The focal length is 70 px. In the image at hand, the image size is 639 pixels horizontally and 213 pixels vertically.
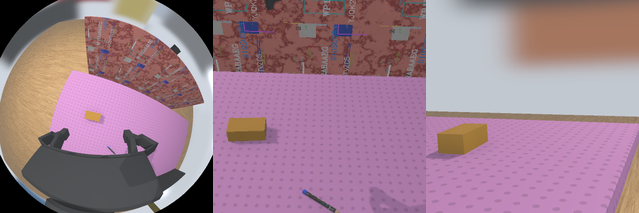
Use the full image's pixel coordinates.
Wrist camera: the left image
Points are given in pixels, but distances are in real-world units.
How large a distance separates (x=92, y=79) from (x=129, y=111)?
1.018 ft

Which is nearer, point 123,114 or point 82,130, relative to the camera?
point 82,130

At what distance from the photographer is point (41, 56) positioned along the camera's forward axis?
43.78 inches

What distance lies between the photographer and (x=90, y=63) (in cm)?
68.1

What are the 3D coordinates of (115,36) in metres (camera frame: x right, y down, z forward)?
(0.059, -0.464, 0.314)

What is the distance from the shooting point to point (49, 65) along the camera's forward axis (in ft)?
3.670

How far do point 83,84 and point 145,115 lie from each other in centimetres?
46.9

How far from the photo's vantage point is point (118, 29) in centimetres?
26.2

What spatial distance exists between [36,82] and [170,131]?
7.890ft

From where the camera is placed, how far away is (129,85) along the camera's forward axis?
89.0 cm

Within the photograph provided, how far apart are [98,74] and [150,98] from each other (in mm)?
671

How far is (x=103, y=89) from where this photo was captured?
0.443m

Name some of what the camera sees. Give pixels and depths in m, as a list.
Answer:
- pencil (111, 150): 0.386 m
- block (92, 116): 0.381 m

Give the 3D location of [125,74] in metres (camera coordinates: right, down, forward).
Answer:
(0.205, -0.343, 0.706)

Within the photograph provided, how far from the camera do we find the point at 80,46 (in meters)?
1.297

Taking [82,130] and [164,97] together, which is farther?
[164,97]

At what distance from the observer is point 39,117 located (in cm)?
95.3

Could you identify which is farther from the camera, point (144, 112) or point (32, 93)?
point (32, 93)
